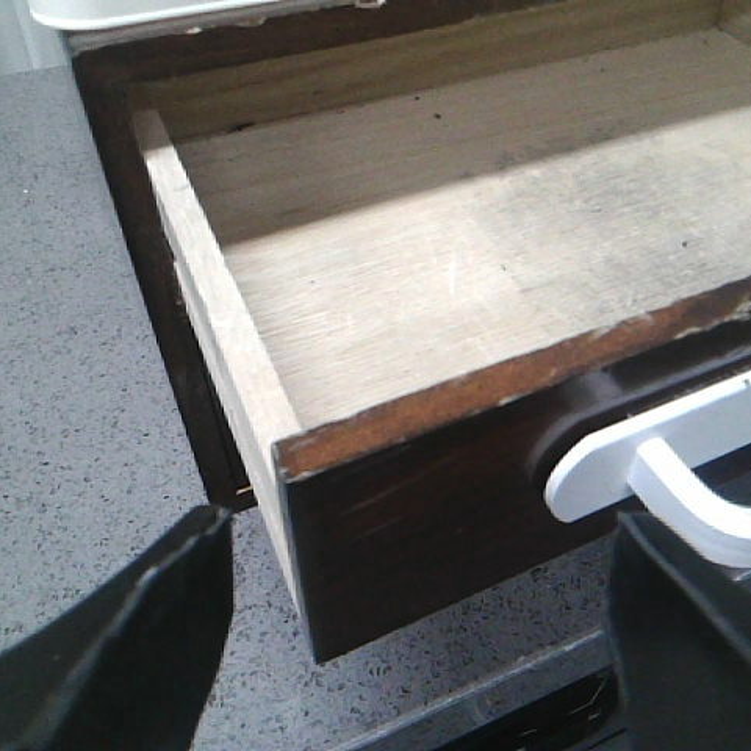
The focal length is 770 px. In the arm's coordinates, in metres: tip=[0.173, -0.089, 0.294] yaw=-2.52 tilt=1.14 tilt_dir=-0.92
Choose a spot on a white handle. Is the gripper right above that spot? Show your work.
White handle: pixel (645, 454)
Spot straight below the gripper: (424, 748)
Error right in the picture ≈ 0.048 m
Error up in the picture ≈ 0.043 m
Picture right, in the arm's axes = (cos(yaw), sin(yaw)) = (cos(-2.52), sin(-2.52)) = (-0.813, -0.582)
Picture up, in the arm's axes = (-sin(yaw), cos(yaw)) = (0.582, -0.813)
Move = error right × picture right + error up × picture up = 0.048 × (-0.813, -0.582) + 0.043 × (0.582, -0.813) = (-0.014, -0.063) m
New position = tip + move = (0.173, -0.089) + (-0.014, -0.063) = (0.159, -0.152) m
Length of the move = √((-0.014)² + (-0.063)²) = 0.065 m
Lined up (within 0.02 m)? 0.065 ≥ 0.02, so no
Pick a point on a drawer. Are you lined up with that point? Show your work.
Drawer: pixel (429, 227)
Spot straight below the gripper: (424, 748)
Error right in the picture ≈ 0.001 m
Error up in the picture ≈ 0.181 m
Picture right, in the arm's axes = (cos(yaw), sin(yaw)) = (cos(-2.52), sin(-2.52)) = (-0.813, -0.582)
Picture up, in the arm's axes = (-sin(yaw), cos(yaw)) = (0.582, -0.813)
Move = error right × picture right + error up × picture up = 0.001 × (-0.813, -0.582) + 0.181 × (0.582, -0.813) = (0.105, -0.148) m
New position = tip + move = (0.173, -0.089) + (0.105, -0.148) = (0.278, -0.237) m
Length of the move = √(0.105² + (-0.148)²) = 0.181 m
Lined up (within 0.02 m)? 0.181 ≥ 0.02, so no
